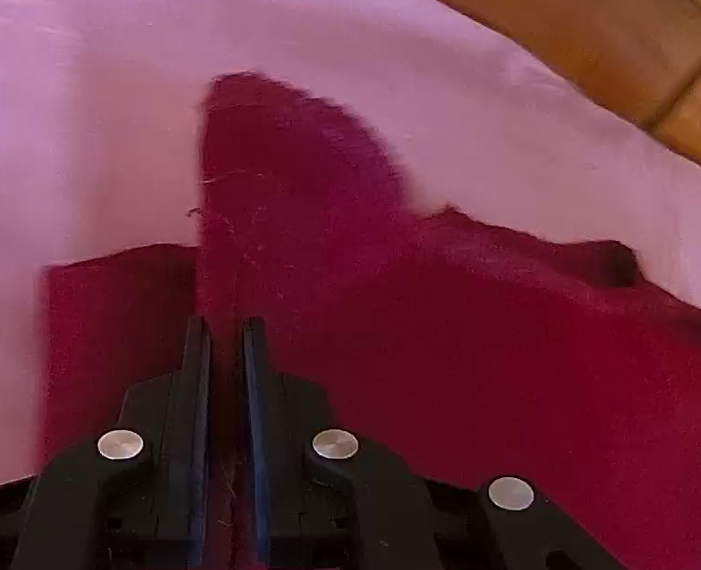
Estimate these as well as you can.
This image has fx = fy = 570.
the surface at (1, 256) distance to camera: 5.9 in
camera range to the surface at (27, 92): 7.0 in
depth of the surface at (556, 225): 12.3 in
